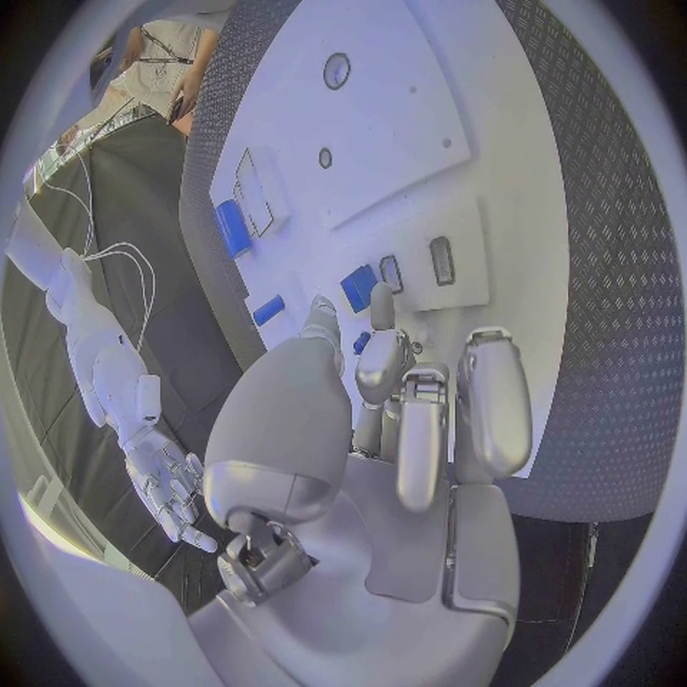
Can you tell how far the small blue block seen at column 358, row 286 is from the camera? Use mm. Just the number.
129

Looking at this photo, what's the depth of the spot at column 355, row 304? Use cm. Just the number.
13.3

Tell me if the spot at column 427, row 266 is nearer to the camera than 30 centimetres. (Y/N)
Y

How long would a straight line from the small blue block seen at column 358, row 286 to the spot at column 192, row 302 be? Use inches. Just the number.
40.7

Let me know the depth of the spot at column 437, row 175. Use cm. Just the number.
8.5

